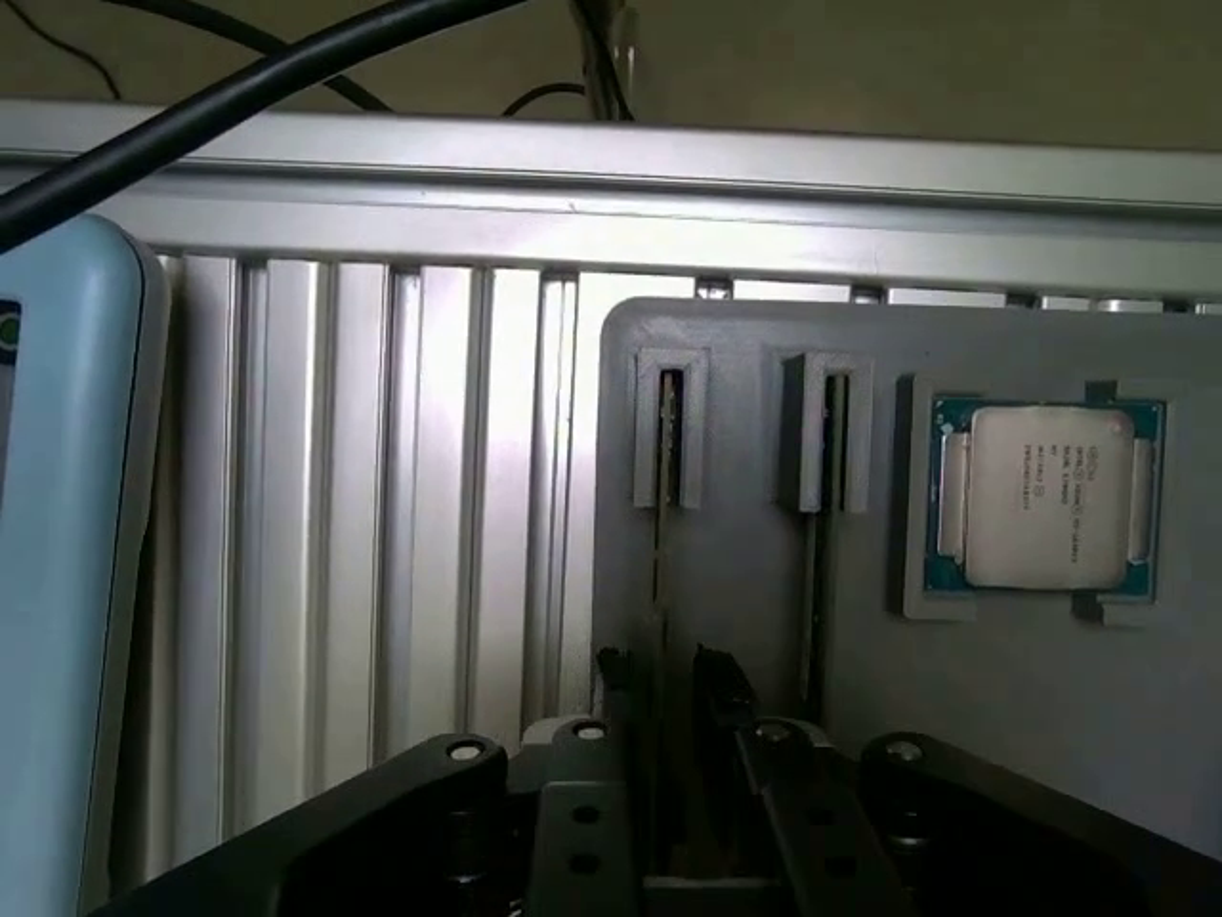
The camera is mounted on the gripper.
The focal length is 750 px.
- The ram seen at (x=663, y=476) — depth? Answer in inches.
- 6.3in
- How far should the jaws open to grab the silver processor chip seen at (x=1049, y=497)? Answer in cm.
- 4.0cm
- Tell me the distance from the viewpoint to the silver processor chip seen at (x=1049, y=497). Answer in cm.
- 17.1cm
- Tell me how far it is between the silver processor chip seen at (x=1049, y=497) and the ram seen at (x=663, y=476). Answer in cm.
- 9.0cm
